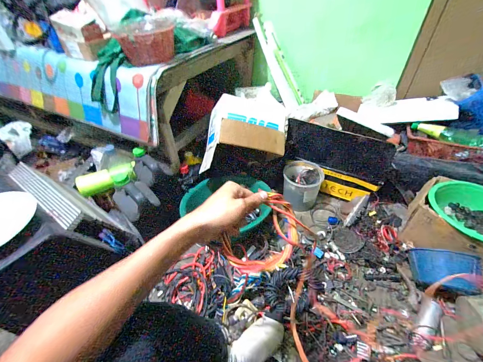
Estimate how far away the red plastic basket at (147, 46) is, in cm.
75.5
